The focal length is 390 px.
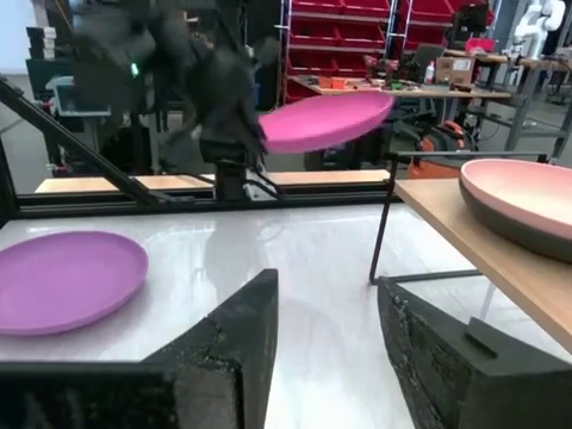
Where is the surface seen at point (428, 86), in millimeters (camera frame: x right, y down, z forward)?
(1156, -1040, 3130)

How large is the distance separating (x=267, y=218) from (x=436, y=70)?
3106 mm

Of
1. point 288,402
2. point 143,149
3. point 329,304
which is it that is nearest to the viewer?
point 288,402

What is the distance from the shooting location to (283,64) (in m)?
3.533

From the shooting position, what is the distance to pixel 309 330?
422 millimetres

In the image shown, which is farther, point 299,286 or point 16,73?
point 16,73

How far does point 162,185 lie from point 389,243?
421 mm

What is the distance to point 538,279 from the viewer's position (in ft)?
0.908

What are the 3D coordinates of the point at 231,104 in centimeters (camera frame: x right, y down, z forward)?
(-5.9, -11.9, 41.7)

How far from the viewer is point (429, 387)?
7.3cm

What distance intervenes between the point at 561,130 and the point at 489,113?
23.52 inches

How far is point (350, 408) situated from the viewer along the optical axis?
0.338 m

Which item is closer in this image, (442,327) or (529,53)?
(442,327)

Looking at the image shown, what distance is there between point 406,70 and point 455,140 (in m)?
1.233

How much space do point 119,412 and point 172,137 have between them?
0.394 m

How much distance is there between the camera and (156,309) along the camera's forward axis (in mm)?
438

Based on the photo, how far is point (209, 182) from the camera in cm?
73.5

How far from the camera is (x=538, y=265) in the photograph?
294mm

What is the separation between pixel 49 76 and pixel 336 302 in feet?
7.765

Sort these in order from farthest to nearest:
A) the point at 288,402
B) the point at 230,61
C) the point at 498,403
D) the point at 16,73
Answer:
the point at 16,73 > the point at 230,61 > the point at 288,402 > the point at 498,403

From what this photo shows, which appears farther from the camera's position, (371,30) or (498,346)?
(371,30)

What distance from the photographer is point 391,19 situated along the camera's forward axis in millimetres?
3732

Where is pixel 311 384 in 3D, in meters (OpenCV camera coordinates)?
(0.024, 0.159, 0.359)
